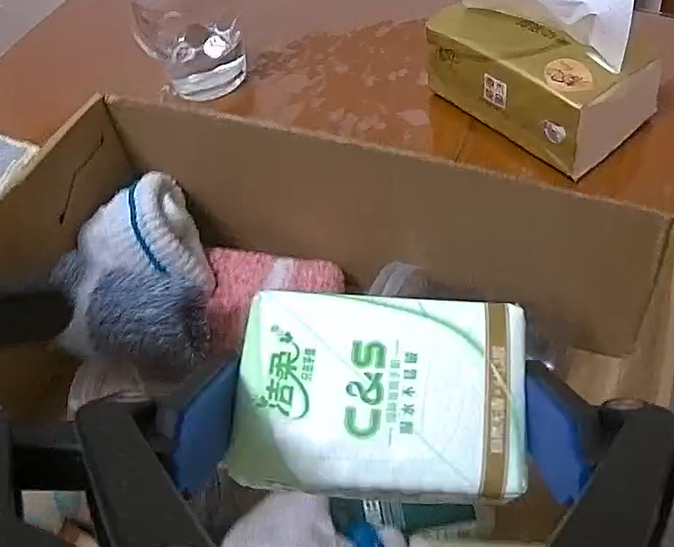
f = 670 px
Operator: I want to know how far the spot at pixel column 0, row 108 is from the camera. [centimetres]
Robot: 54.2
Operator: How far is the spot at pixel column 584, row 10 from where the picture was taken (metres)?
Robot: 0.347
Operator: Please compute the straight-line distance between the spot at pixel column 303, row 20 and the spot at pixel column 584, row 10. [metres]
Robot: 0.276
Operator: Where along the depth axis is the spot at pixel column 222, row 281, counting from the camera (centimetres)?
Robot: 33.7
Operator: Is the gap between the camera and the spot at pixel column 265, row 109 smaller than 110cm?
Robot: yes
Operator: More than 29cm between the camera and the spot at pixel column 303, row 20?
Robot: yes
